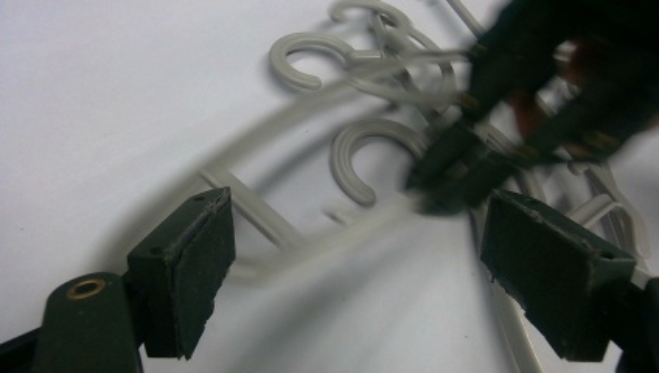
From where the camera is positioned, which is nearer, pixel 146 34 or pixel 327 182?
pixel 327 182

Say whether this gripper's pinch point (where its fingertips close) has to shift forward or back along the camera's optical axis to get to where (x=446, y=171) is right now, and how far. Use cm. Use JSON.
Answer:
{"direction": "forward", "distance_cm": 4.7}

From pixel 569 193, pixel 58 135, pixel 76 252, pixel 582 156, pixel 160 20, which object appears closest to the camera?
pixel 582 156

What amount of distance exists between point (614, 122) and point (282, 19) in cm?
24.6

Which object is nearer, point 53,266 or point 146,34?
point 53,266

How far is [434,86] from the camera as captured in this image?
26.3 cm

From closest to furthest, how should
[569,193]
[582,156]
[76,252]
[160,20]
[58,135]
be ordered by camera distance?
[582,156] < [76,252] < [58,135] < [569,193] < [160,20]

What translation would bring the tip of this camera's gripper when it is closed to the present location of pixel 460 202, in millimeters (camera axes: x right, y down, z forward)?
(52, 0, 45)

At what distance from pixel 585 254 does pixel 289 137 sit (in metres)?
0.17

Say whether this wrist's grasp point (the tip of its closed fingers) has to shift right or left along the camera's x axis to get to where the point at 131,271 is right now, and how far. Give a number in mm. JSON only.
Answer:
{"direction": "left", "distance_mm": 47}

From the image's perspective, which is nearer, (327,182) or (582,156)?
(582,156)

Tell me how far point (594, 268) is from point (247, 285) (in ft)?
0.43

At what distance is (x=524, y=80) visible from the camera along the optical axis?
160 mm

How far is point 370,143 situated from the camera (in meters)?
0.22

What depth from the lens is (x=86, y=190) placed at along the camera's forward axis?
0.17 m

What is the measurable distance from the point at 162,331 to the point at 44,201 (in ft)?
0.47

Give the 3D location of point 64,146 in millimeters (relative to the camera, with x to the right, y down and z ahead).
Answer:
(-143, -22, 180)

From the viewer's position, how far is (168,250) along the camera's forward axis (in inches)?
2.56

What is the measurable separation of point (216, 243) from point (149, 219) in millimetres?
101

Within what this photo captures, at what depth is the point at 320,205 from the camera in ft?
0.61

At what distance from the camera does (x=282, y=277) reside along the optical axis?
162 mm

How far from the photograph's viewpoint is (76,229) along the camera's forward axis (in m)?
0.16

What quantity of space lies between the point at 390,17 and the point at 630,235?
0.24m

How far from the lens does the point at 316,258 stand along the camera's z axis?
17.0cm

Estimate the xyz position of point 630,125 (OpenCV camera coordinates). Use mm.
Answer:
(106, -22, 118)

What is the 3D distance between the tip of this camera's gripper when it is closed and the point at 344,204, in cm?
7.7

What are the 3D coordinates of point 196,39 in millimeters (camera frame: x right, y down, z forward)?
(-98, -109, 248)
